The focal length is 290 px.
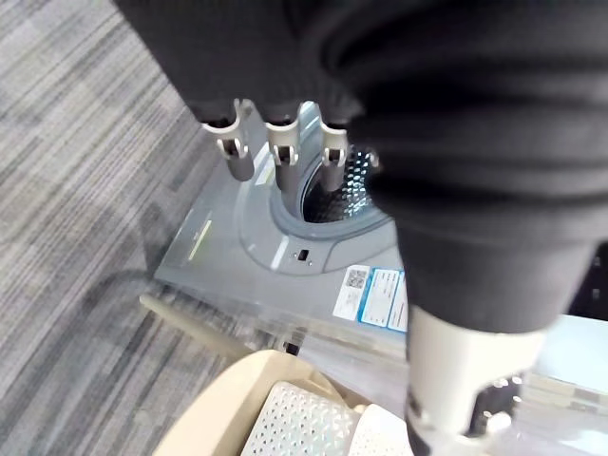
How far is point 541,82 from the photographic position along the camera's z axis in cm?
3.6

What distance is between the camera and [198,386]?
75.3 cm

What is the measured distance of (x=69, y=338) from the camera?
55.8cm

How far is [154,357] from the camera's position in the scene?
673 millimetres

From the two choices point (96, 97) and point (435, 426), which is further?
point (96, 97)

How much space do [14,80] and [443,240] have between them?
0.74 metres

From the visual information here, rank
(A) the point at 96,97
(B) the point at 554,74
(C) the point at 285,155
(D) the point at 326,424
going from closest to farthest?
(B) the point at 554,74 < (C) the point at 285,155 < (D) the point at 326,424 < (A) the point at 96,97

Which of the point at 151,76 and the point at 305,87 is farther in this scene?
the point at 151,76

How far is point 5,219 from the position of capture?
19.12 inches

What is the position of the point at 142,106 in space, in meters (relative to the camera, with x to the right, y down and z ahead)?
(-0.380, -0.282, 0.639)

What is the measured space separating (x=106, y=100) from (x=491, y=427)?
2.519 ft

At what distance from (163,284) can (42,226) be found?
25.2cm

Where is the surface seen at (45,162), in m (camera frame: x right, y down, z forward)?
(-0.490, -0.130, 0.523)

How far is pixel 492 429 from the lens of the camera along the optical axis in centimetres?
6.6

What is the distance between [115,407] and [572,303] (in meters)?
0.81

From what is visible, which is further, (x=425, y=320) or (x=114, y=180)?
(x=114, y=180)

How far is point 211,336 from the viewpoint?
0.45m

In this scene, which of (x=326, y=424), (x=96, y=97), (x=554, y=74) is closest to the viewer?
(x=554, y=74)

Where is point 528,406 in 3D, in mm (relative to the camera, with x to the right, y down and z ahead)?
(259, 207, 346)

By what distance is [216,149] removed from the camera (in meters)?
0.77

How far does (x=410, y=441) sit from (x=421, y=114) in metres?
0.08

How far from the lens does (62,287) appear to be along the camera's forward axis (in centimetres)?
54.8

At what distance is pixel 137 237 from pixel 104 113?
262 millimetres
